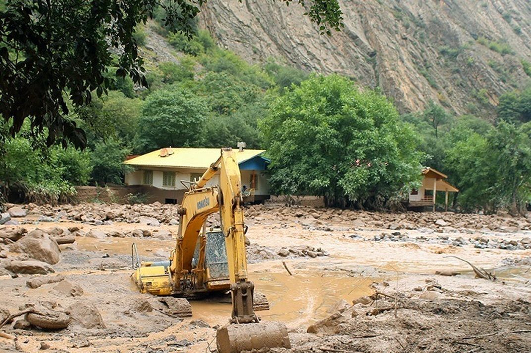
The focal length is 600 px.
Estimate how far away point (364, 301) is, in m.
10.438
